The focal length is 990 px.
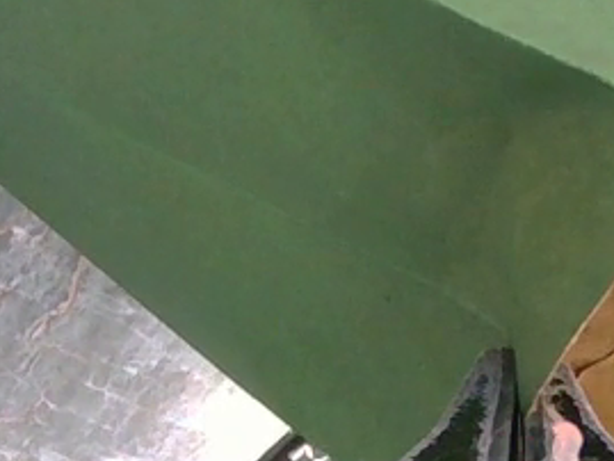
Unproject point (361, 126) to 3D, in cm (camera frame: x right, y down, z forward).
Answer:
(0.8, -1.5, 14.1)

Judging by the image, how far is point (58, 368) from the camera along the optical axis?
1.100ft

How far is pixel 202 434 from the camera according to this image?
0.353 meters

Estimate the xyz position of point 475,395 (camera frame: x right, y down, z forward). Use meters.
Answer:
(0.020, 0.019, 0.114)

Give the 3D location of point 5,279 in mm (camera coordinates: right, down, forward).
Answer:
(-90, 15, 332)

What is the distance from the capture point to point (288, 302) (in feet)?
0.608

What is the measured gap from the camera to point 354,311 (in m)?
0.166

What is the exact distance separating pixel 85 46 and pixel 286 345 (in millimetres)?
68

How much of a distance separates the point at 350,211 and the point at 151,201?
71 millimetres

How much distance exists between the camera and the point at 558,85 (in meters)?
0.107

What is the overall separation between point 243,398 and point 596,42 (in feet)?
0.890

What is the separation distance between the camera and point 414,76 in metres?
0.127

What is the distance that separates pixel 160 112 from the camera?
0.618 ft

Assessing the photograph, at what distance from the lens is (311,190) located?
160 mm

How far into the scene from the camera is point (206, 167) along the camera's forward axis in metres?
0.185
